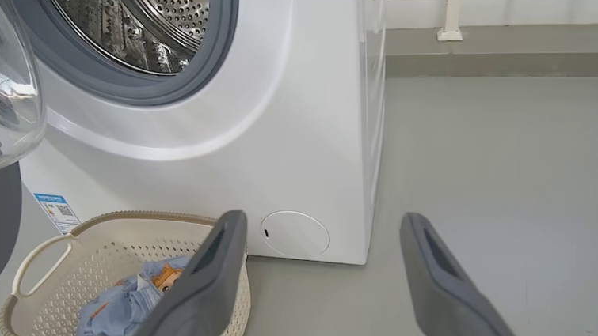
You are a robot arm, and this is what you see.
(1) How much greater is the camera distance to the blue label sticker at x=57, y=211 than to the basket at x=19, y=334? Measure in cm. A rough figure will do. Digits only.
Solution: 23
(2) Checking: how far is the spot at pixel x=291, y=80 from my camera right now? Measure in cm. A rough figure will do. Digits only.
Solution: 43
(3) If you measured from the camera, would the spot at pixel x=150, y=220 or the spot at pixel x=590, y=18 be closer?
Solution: spot at pixel x=150, y=220
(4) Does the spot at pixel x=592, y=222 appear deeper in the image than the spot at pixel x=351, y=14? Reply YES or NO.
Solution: YES.
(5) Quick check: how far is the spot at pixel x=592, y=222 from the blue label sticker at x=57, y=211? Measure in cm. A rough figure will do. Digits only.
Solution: 91
